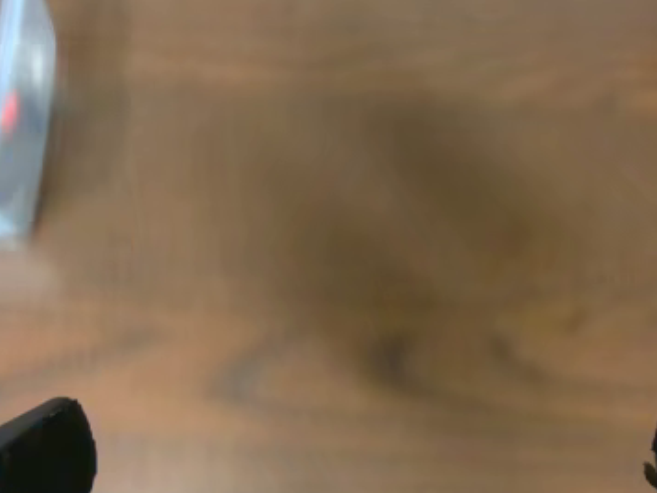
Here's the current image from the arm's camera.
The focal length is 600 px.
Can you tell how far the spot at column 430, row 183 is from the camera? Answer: It's 41.2 cm away.
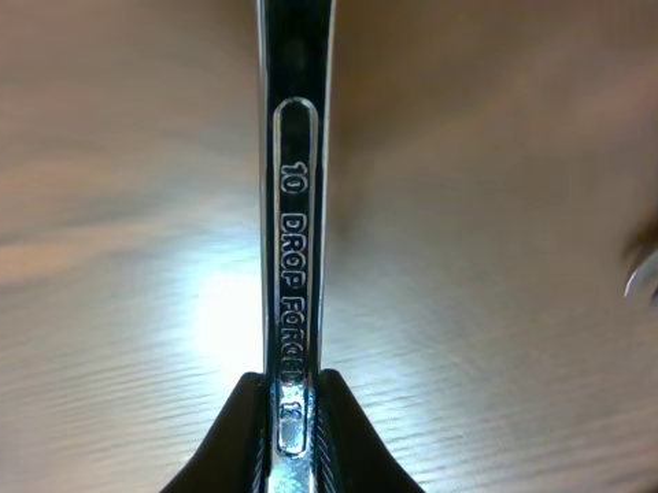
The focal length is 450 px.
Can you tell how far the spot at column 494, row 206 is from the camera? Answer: It's 15.0 cm away.
